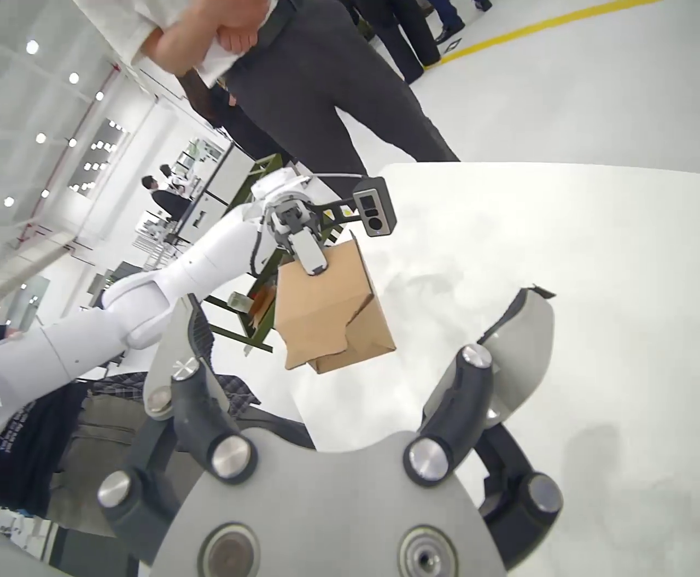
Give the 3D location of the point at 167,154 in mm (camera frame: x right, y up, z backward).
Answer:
(-3396, 2360, -4976)

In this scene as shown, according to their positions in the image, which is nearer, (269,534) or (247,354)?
(269,534)

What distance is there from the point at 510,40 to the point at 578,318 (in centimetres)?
202.7

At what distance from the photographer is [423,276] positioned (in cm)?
45.1

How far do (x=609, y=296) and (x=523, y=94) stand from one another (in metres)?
1.467

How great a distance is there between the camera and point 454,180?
0.483m

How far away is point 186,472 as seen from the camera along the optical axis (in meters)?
0.521

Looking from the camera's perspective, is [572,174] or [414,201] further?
[414,201]

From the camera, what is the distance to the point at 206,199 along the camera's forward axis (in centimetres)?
163.8

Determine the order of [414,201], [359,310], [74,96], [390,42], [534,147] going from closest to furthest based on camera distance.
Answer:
1. [359,310]
2. [414,201]
3. [534,147]
4. [390,42]
5. [74,96]

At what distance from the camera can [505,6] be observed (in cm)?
159.8

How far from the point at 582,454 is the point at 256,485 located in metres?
0.328

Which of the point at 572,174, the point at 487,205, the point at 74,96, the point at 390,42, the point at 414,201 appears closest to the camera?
the point at 572,174

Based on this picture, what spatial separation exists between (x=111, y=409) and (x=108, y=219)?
5.893 meters

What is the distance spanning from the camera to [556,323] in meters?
0.284

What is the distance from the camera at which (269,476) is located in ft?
0.185

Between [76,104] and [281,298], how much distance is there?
23.081ft

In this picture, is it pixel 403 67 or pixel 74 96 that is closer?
pixel 403 67

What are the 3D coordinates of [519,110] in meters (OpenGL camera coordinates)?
(0.878, 0.801, -1.188)

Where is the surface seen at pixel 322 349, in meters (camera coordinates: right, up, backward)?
(-0.014, -0.059, -0.205)

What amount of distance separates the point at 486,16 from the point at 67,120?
6652 mm

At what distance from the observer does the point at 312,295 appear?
0.214 metres

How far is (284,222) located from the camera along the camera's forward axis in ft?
0.865
